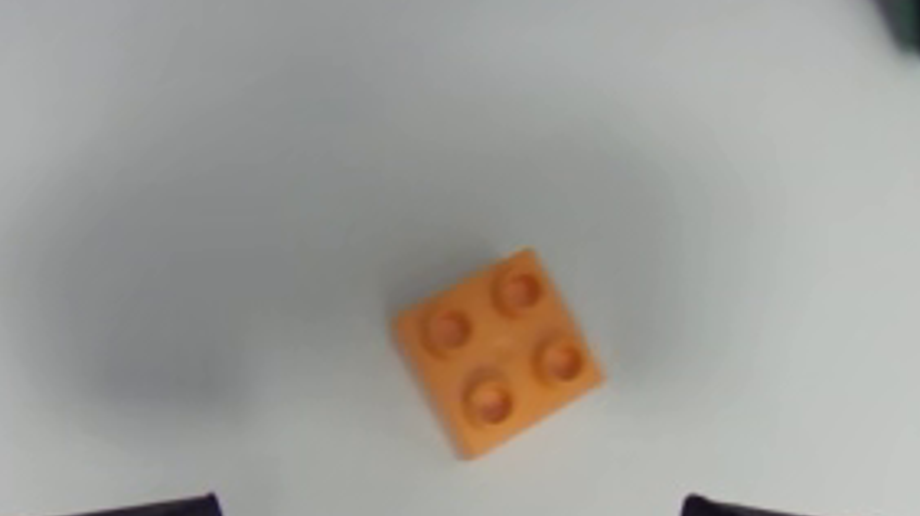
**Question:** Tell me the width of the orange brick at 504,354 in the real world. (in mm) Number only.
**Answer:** 33

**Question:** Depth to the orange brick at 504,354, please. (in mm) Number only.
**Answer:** 145

